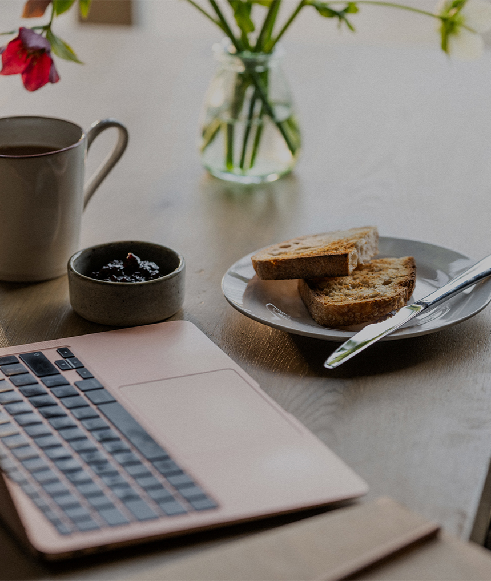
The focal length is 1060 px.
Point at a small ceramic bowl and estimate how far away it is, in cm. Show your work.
Location: (126, 293)
Edges: (69, 285), (183, 285)
Apparent span = 183 - 69 = 114 px
Actual span ≈ 7.9 cm
Depth = focal length × actual span / apparent span = 1060 × 7.9 / 114 = 73.5 cm
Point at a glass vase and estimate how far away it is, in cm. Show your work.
Location: (248, 118)
Edges: (244, 53), (252, 183)
Apparent span = √((252 - 244)² + (183 - 53)²) = 130 px
Actual span ≈ 12.2 cm
Depth = focal length × actual span / apparent span = 1060 × 12.2 / 130 = 99.5 cm
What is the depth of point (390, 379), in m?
0.692
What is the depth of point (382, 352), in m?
0.719
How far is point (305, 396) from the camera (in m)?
0.675
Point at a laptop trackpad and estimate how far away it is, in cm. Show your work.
Location: (208, 412)
Edges: (123, 396), (297, 430)
Apparent span = √((297 - 123)² + (430 - 396)²) = 177 px
Actual span ≈ 10.7 cm
Depth = focal length × actual span / apparent span = 1060 × 10.7 / 177 = 64.1 cm
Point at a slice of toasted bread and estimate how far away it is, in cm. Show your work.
Location: (317, 255)
Edges: (254, 266), (378, 242)
Apparent span = √((378 - 254)² + (266 - 242)²) = 126 px
Actual span ≈ 9.2 cm
Depth = focal length × actual span / apparent span = 1060 × 9.2 / 126 = 77.4 cm
